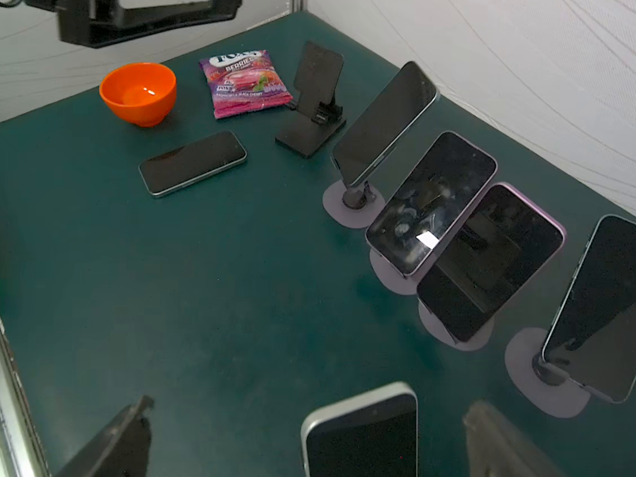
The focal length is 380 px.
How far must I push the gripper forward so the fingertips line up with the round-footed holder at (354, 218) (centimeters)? 39.4 cm.
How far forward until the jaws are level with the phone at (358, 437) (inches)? 3.1 in.
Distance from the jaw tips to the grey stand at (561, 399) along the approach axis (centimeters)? 19.7 cm.
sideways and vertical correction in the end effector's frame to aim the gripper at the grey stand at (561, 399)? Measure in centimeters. Right: 25.8 cm; down: 24.7 cm.
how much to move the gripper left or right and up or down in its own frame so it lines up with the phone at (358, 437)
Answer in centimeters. Right: 3.1 cm; down: 12.2 cm.
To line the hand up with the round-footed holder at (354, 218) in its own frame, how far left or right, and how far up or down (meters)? Right: 0.068 m; down: 0.157 m.
